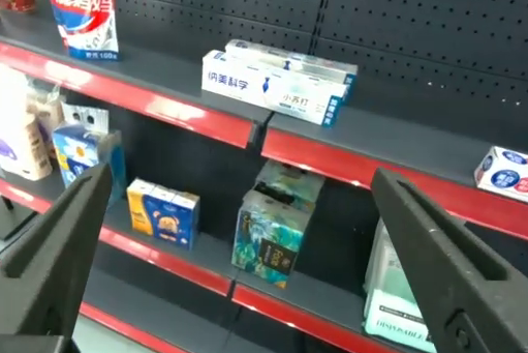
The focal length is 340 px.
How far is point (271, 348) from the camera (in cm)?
102.5
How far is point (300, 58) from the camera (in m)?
0.563
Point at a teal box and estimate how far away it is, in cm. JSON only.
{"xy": [273, 223], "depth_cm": 65.1}
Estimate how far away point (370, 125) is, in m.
0.524
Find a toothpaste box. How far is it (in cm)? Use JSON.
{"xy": [300, 94], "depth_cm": 49.8}
